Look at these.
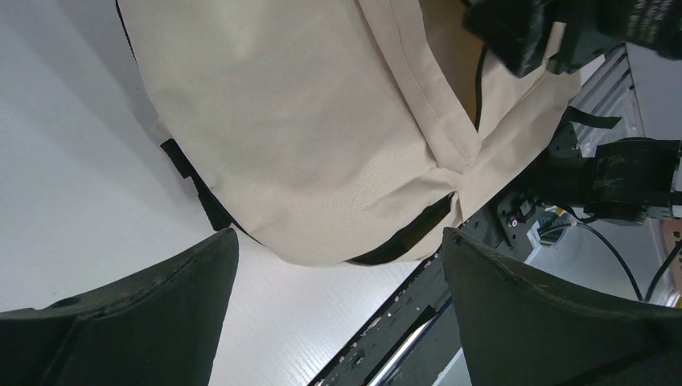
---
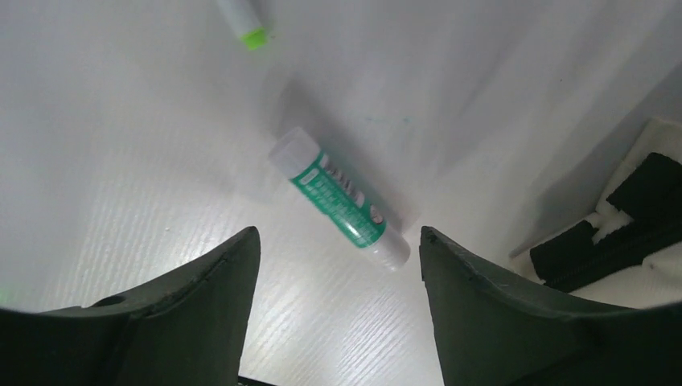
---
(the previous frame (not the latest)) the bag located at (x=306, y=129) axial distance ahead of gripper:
10.2 centimeters
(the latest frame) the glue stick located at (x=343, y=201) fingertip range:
1.5 centimeters
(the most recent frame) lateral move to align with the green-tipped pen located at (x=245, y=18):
left: 3.3 centimeters
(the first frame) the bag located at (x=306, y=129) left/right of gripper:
left
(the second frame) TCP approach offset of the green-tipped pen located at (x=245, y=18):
4.6 centimeters
